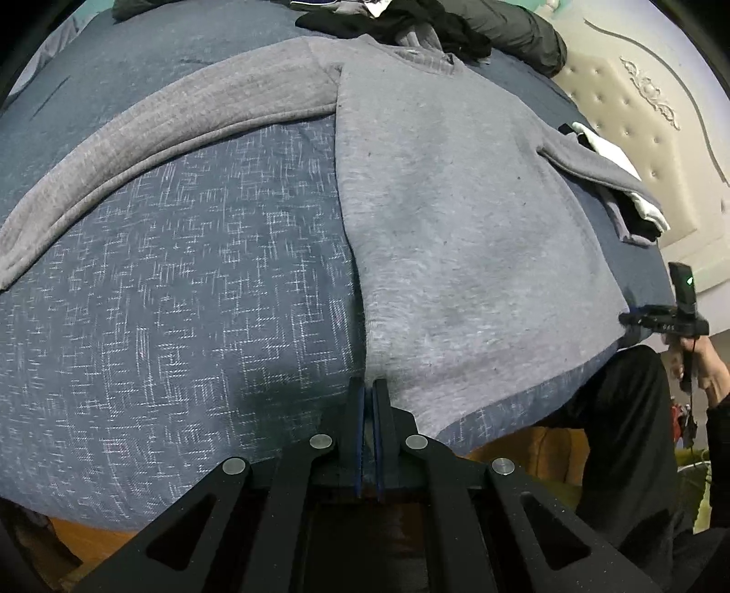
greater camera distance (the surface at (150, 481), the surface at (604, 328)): the surface at (604, 328)
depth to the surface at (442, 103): 28.8 cm
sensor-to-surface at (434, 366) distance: 17.0 cm
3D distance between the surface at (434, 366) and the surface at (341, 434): 10.3 cm
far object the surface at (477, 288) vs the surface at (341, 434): the surface at (477, 288)
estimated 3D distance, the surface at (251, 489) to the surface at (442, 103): 41.6 cm
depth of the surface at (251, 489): 6.0 cm
